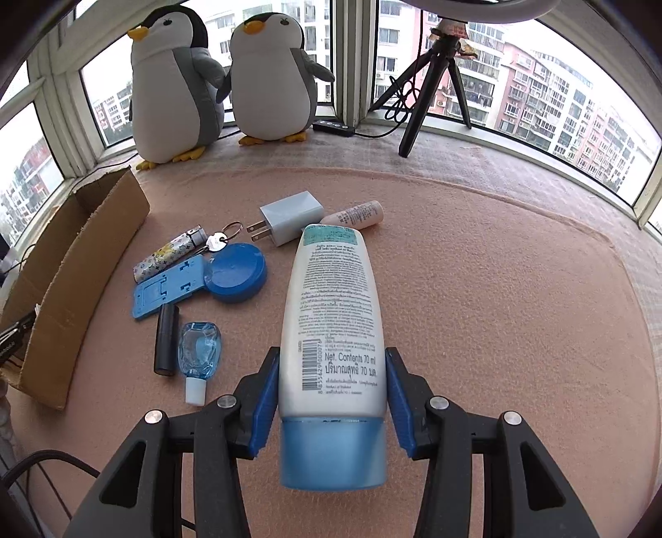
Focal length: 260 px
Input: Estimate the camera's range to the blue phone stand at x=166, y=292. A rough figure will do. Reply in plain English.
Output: That's 7 inches.
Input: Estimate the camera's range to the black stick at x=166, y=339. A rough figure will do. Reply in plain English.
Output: That's 6 inches.
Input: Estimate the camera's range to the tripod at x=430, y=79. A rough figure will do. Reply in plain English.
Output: That's 9 inches.
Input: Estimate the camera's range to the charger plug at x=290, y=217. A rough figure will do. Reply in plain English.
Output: That's 8 inches.
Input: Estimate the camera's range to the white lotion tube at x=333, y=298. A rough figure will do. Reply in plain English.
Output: That's 4 inches.
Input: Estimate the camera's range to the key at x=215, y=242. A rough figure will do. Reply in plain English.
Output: That's 8 inches.
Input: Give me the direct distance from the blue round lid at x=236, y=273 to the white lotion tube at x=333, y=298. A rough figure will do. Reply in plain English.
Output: Approximately 4 inches.
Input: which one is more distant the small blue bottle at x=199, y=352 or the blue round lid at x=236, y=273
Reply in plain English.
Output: The blue round lid is further.
